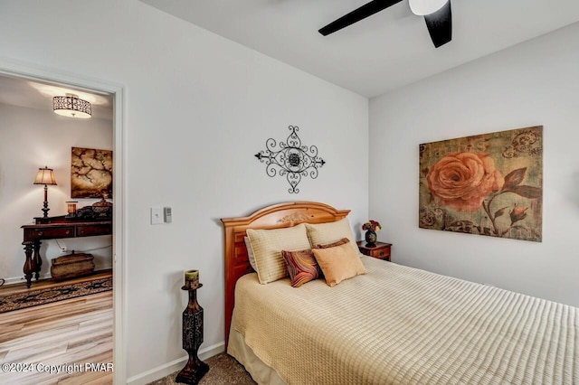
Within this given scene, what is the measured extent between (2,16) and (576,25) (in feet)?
13.1

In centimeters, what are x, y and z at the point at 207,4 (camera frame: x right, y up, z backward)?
(-60, 137, -176)

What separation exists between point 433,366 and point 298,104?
2448mm

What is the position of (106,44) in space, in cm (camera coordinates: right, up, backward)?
(-124, 100, -163)

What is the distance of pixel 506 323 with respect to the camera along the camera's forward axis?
1336mm

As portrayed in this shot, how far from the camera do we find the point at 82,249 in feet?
13.7

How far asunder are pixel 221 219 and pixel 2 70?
1557 millimetres

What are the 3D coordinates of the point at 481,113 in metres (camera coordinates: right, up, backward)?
(1.96, 0.81, -2.45)

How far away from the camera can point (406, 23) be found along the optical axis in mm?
1927

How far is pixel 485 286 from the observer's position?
1.86 metres

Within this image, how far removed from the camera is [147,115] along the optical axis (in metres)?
1.78

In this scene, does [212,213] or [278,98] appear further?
[278,98]

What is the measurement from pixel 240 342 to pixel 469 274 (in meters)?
2.39

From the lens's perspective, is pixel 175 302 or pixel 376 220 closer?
pixel 175 302

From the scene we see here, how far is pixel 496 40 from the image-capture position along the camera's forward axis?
215 centimetres

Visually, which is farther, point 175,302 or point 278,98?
point 278,98

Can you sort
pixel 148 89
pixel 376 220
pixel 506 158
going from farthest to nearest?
pixel 376 220, pixel 506 158, pixel 148 89

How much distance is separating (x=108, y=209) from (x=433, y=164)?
4917 mm

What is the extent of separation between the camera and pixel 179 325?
1905 millimetres

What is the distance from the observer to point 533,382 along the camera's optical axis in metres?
0.92

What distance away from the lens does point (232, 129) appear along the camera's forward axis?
2178 mm

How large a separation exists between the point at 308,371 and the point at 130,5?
8.62 ft

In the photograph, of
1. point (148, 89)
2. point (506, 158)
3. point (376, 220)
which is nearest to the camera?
point (148, 89)
